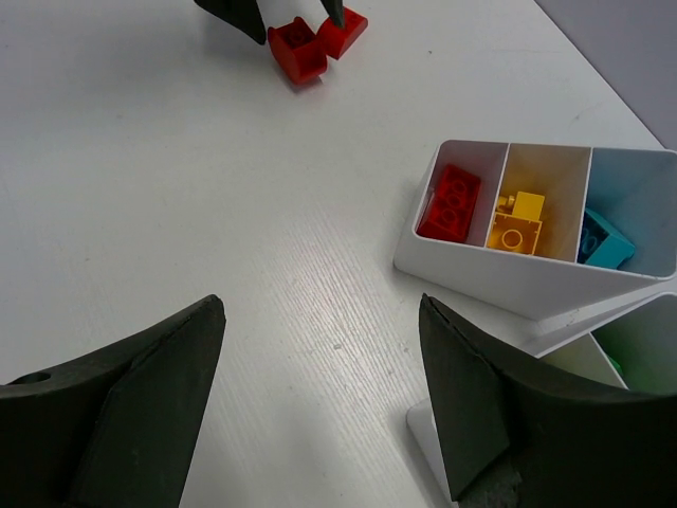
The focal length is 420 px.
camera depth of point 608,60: 45 centimeters
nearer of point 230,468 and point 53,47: Point 230,468
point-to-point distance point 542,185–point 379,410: 22 centimeters
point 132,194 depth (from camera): 37 centimeters
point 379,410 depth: 32 centimeters
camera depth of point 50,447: 6 centimeters
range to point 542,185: 33 centimeters
